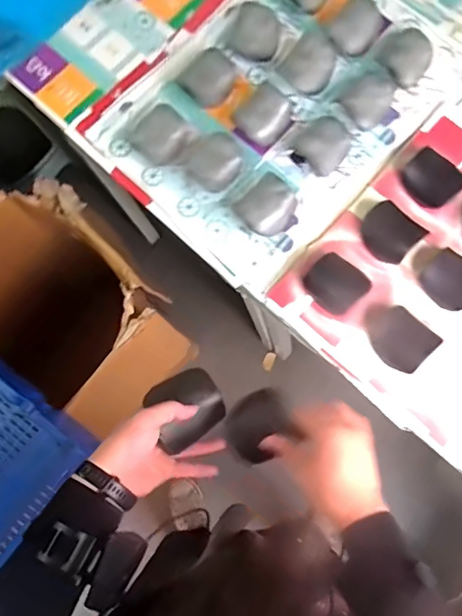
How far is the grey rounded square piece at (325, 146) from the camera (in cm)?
81.4
